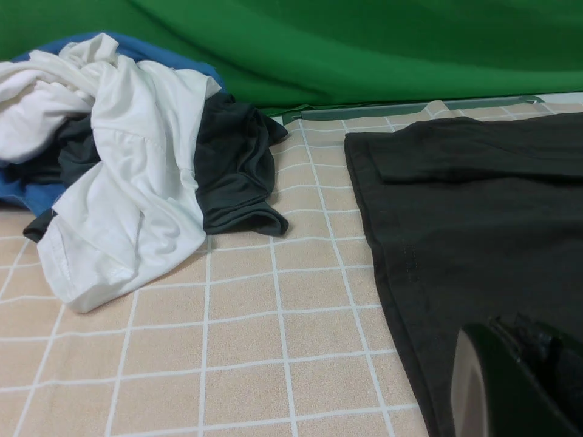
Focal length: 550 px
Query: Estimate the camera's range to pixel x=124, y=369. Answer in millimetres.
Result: 315 mm.
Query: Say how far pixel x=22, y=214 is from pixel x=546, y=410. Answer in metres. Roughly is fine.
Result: 0.46 m.
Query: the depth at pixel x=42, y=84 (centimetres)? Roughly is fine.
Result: 49 cm.
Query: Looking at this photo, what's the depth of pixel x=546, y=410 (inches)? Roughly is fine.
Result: 3 in.
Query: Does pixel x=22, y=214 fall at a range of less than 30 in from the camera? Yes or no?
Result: Yes.
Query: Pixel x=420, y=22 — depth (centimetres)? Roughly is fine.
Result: 62 cm.
